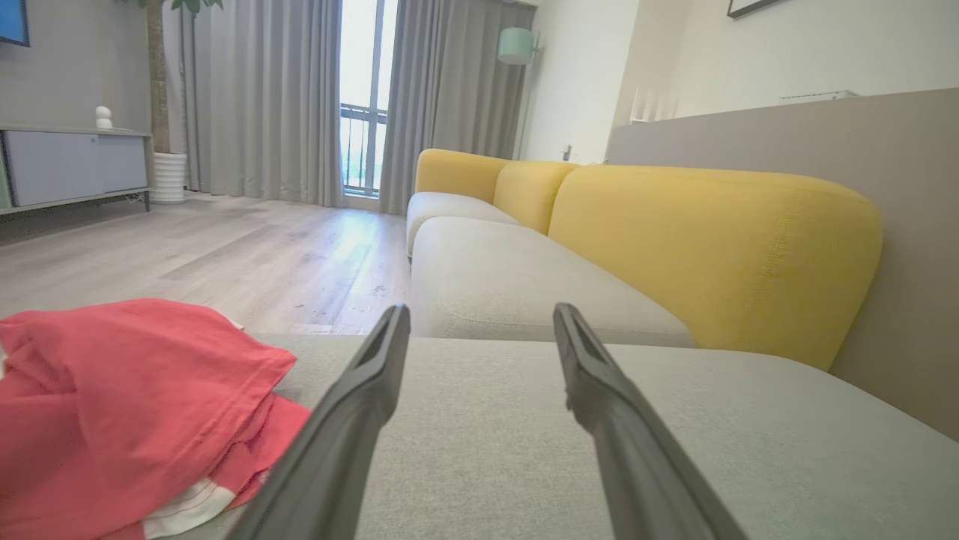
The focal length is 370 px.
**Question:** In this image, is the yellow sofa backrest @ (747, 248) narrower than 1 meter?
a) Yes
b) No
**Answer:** a

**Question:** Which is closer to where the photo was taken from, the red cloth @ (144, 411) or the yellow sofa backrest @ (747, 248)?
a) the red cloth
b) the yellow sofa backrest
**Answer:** a

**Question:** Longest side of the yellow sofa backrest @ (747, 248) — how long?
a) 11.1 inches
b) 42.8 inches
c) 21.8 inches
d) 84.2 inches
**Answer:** b

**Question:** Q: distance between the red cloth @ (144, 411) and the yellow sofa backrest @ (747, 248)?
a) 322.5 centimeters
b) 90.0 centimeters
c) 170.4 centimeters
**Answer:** b

